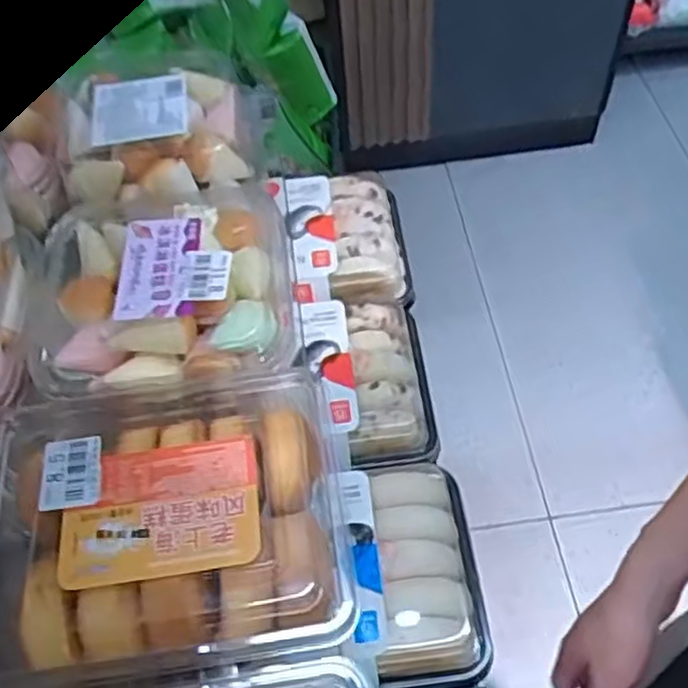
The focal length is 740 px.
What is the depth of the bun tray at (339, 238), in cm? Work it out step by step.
Edges: (270, 181), (403, 300)
Actual span ≈ 16.6 cm
Span in the image = √((403 − 270)² + (300 − 181)²) = 178 px
Distance from the camera = focal length × actual span / span in the image = 740 × 16.6 / 178 = 69.0 cm
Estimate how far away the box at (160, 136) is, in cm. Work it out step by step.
Edges: (67, 141), (251, 142)
Actual span ≈ 13.2 cm
Span in the image = √((251 − 67)² + (142 − 141)²) = 184 px
Distance from the camera = focal length × actual span / span in the image = 740 × 13.2 / 184 = 53.1 cm
